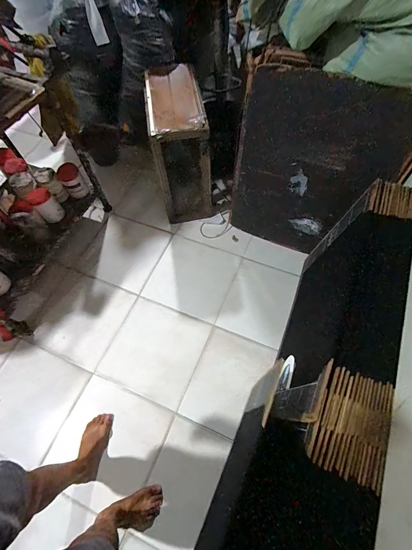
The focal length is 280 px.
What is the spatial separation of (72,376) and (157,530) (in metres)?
0.666

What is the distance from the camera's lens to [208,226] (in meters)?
1.593

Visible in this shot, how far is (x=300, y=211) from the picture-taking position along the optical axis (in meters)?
1.361

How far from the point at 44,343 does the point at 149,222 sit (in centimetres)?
80.7

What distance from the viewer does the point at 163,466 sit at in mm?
1081

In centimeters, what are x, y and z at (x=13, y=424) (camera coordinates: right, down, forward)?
(-78.8, 61.0, 116.2)

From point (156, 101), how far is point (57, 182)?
0.614 meters

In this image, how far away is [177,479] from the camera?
1057 millimetres

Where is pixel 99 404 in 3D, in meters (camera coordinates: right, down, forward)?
(-0.448, 0.543, 1.197)

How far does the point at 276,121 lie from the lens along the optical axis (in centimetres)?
110.7

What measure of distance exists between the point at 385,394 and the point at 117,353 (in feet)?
3.444

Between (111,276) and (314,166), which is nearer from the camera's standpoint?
(314,166)

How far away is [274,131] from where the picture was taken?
3.734ft

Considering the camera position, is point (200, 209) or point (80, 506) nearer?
point (80, 506)

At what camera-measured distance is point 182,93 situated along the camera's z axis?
1.188 metres

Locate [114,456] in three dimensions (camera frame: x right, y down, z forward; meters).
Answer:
(-0.354, 0.701, 1.099)

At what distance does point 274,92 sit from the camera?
1017 millimetres

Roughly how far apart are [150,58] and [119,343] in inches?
55.59

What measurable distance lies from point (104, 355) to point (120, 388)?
0.162m

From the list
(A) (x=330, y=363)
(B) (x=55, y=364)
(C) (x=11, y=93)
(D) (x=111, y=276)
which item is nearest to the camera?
(A) (x=330, y=363)

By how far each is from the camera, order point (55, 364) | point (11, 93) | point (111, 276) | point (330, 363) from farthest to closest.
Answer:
point (111, 276), point (55, 364), point (11, 93), point (330, 363)

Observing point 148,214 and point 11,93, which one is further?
point 148,214

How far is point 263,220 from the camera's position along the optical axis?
1467 mm
